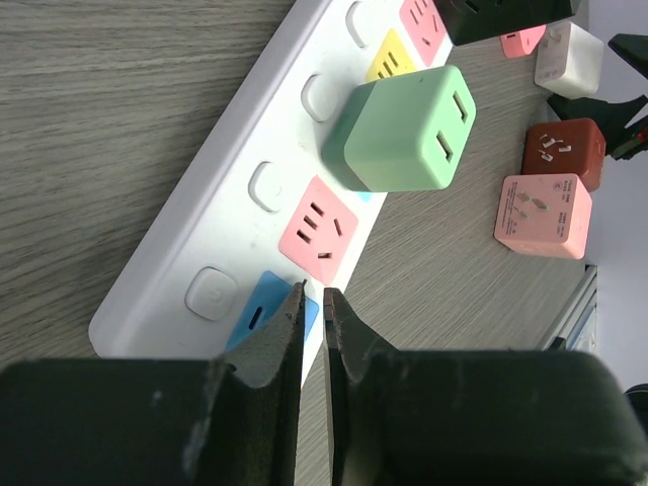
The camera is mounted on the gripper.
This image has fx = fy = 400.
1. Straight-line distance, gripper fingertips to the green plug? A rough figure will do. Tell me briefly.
The gap between the jaw tips and the green plug is about 7 cm.
